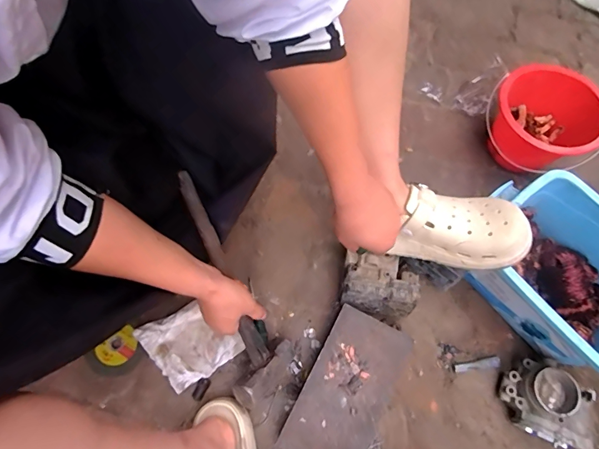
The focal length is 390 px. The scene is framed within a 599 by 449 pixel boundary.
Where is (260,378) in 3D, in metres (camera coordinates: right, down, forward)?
(-0.055, 0.221, 0.552)

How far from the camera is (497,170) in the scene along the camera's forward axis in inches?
30.20

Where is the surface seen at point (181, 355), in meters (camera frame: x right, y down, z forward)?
(-0.190, 0.212, 0.624)

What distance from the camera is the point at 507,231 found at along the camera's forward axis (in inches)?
18.89

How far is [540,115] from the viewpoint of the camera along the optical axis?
733 mm

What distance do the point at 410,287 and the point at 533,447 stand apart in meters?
0.306

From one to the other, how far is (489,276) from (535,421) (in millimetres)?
212

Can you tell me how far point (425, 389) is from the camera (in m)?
0.616

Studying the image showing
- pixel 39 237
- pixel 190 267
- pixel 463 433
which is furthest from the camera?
pixel 463 433

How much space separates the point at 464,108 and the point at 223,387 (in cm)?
70.3

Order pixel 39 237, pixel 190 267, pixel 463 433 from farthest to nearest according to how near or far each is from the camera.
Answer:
pixel 463 433, pixel 190 267, pixel 39 237

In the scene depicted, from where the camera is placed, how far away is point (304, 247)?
0.697 meters

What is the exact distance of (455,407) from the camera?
607mm

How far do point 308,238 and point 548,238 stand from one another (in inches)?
16.13

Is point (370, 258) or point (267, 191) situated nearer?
point (370, 258)

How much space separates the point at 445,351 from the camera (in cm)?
63.9

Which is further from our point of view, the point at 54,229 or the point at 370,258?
the point at 370,258

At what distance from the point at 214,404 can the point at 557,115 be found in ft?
2.536

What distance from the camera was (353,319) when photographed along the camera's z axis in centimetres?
59.6

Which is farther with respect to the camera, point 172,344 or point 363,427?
point 172,344

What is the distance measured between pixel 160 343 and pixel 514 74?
767mm

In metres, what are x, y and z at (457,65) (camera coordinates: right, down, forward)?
(0.345, -0.348, 0.855)

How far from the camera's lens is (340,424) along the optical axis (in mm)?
544
